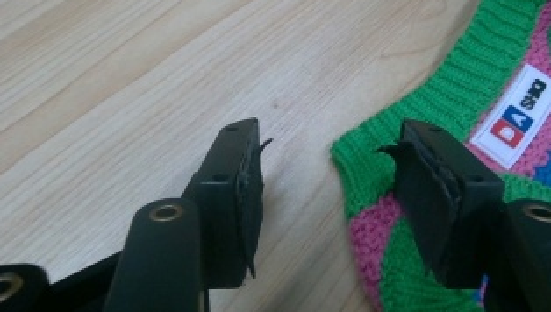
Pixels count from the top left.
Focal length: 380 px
<question>Give me the depth of the point at column 23, row 258. I need it in cm.</question>
<answer>11.2 cm.</answer>
<question>Out of the point at column 109, row 265 and the point at column 541, row 128, which is closer in?</question>
<answer>The point at column 109, row 265.</answer>
<question>Where along the depth axis is the sweater near column 476, row 69, counting from the camera? I need it in cm.</question>
<answer>12.7 cm.</answer>
<question>Depth of the point at column 451, row 27 from the viewer? I need it in cm.</question>
<answer>14.2 cm.</answer>
<question>Checking: how far is the point at column 316, row 104 from my camera right now? I need it in cm.</question>
<answer>12.9 cm.</answer>
<question>the depth at the point at column 241, row 116? I need it in cm.</question>
<answer>12.8 cm.</answer>
